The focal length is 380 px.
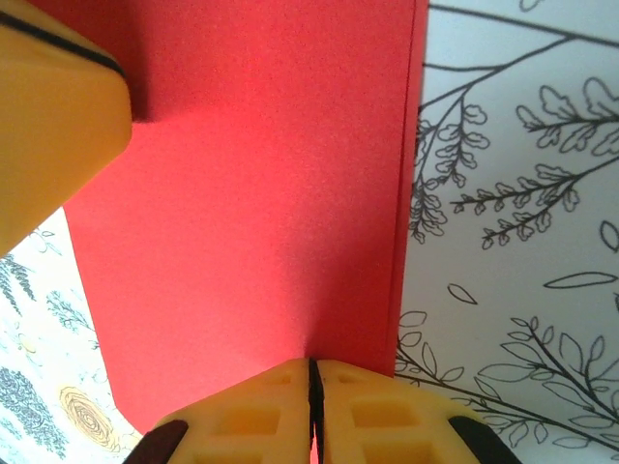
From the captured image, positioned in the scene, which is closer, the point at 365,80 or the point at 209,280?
the point at 365,80

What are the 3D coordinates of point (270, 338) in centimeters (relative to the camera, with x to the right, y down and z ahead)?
(-1.0, 2.6, 9.2)

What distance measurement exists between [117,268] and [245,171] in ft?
0.192

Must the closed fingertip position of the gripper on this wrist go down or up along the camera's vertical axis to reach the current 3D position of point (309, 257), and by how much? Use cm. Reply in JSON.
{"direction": "up", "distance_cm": 3.0}

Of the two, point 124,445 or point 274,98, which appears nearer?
point 274,98

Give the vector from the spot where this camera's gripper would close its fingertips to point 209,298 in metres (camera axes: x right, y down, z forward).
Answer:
(-0.027, -0.019, 0.003)

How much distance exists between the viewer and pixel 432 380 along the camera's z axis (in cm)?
7.8

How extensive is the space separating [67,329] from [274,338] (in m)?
0.098

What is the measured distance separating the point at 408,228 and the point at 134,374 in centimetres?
11.2

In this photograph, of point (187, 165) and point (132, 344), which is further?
point (132, 344)

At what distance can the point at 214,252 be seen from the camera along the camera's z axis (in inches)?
3.53

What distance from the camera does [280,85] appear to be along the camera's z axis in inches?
2.66

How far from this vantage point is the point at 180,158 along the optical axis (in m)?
0.084

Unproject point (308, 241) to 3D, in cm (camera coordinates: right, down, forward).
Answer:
(-0.1, 0.2, 7.7)

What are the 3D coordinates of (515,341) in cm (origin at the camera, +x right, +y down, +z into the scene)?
(3.7, 2.0, 6.7)

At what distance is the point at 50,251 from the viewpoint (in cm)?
12.5

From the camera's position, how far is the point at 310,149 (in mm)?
70

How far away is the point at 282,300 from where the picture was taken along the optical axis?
0.282 feet

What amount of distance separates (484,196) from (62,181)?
7.1 centimetres

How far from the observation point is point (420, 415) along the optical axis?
6.4cm

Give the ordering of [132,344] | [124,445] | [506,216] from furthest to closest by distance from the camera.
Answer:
1. [124,445]
2. [132,344]
3. [506,216]

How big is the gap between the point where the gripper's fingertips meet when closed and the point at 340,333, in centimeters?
1.8

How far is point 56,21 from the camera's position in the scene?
78 mm

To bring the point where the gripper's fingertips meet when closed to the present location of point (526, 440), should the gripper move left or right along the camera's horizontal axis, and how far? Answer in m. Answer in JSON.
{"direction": "right", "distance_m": 0.041}

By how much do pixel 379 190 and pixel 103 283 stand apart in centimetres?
9.4

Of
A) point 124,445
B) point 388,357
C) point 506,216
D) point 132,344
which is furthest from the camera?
point 124,445

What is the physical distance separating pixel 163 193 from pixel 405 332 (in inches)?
2.49
